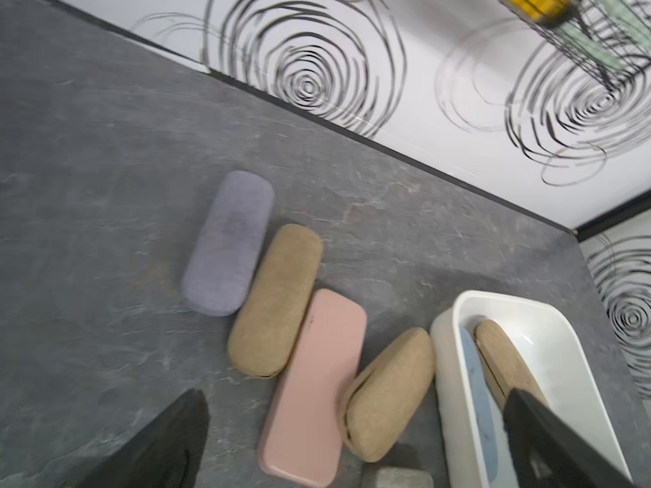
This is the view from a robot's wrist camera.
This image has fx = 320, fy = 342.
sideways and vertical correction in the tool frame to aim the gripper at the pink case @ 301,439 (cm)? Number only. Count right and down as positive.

(-4.9, 20.1)

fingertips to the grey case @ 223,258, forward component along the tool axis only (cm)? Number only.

20.2

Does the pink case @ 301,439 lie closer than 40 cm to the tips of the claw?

Yep

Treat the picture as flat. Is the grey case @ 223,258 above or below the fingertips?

Above

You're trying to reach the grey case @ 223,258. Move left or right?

left

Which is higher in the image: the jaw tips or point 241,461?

The jaw tips

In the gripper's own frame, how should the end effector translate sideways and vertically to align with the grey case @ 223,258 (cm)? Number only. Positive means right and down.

(-13.0, 8.9)

